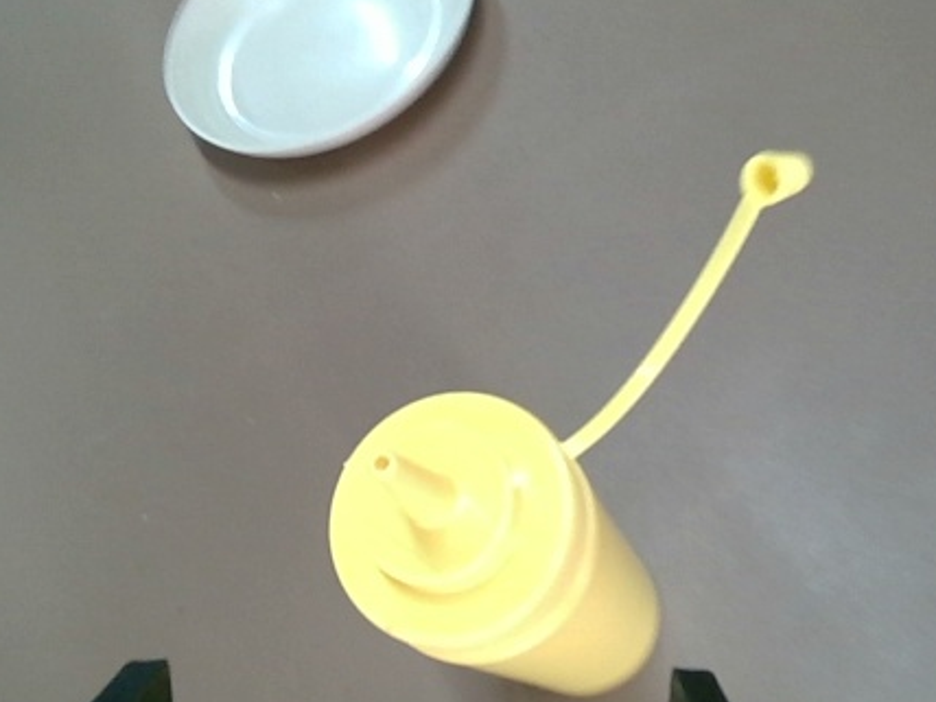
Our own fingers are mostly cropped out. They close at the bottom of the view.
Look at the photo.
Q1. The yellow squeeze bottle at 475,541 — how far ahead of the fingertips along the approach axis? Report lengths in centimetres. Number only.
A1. 2

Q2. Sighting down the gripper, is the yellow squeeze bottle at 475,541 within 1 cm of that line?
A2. No.

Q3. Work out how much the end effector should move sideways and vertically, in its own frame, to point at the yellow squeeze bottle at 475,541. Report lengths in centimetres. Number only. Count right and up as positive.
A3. (1, 2)

